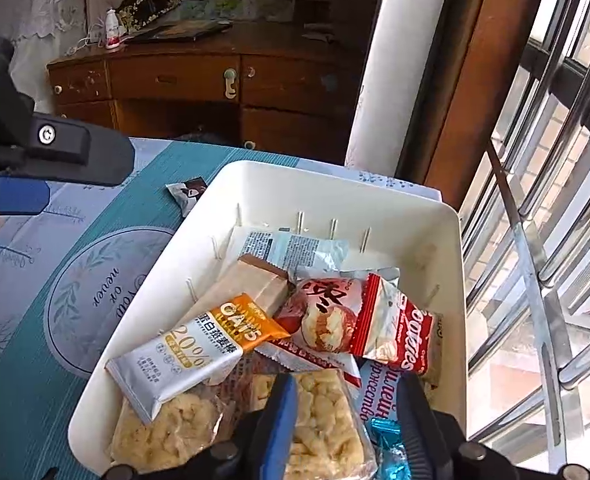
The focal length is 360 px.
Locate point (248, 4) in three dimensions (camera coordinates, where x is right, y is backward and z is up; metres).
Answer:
(-0.227, -1.232, 0.979)

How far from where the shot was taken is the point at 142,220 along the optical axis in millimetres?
437

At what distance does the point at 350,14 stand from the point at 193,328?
48.41 inches

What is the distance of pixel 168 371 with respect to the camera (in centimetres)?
20.1

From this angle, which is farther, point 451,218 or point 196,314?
point 451,218

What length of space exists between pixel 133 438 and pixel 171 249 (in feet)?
0.49

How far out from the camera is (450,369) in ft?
0.76

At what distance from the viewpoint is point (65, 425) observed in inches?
9.48

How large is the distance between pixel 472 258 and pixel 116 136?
0.64 metres

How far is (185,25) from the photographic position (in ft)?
3.22

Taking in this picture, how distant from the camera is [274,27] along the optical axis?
1120 millimetres

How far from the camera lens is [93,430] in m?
0.18

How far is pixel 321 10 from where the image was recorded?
46.24 inches

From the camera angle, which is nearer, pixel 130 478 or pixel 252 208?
pixel 130 478

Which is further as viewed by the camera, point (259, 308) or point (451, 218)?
point (451, 218)

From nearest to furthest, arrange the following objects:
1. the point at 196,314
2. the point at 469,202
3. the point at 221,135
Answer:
the point at 196,314 → the point at 469,202 → the point at 221,135

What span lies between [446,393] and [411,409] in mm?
167

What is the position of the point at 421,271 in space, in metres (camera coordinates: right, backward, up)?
(0.142, -0.380, -0.033)

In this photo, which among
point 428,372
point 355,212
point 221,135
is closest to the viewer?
point 428,372

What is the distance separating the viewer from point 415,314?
0.844ft

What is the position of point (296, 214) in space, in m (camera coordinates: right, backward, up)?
(0.001, -0.397, 0.029)

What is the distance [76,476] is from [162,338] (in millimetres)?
164

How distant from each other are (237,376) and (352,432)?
111 millimetres
